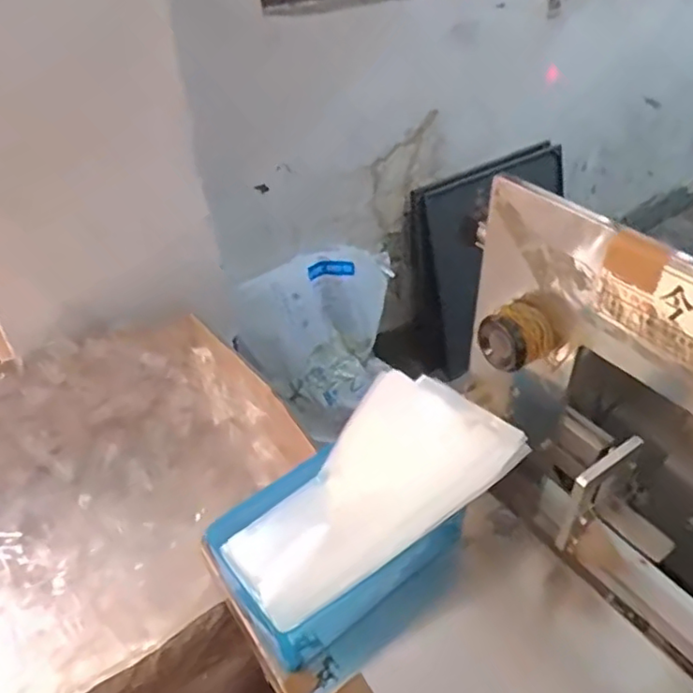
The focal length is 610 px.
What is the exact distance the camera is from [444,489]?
484mm

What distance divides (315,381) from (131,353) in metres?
0.537

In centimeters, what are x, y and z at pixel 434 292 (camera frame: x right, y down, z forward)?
(24.9, -15.2, 173.1)

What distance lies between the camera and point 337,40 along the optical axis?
1.187 m

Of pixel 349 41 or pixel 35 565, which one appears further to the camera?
pixel 349 41

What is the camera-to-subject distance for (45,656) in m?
0.686

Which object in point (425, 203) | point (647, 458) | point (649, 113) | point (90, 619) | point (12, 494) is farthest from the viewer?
point (649, 113)

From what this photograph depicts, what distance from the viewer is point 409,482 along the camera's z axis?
50.0 centimetres

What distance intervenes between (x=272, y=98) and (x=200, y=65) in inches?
7.70

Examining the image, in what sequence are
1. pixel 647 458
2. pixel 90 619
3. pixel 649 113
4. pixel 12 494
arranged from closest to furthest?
1. pixel 647 458
2. pixel 90 619
3. pixel 12 494
4. pixel 649 113

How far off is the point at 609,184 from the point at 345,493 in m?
1.832

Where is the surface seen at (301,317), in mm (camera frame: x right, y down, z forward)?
(-97, -61, 1311)

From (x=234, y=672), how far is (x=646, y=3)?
72.07 inches

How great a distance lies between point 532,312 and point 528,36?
124.4 cm

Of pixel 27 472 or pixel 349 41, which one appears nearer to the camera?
pixel 27 472

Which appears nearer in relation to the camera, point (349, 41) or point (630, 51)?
point (349, 41)

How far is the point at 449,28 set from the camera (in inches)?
51.68

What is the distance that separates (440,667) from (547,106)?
147.6cm

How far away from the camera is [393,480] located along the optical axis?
514 mm

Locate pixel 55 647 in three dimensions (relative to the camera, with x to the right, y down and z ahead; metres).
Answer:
(-0.326, 0.337, 0.689)

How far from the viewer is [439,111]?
1.434 m

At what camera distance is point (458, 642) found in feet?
1.989

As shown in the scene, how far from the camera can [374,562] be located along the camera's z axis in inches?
18.30
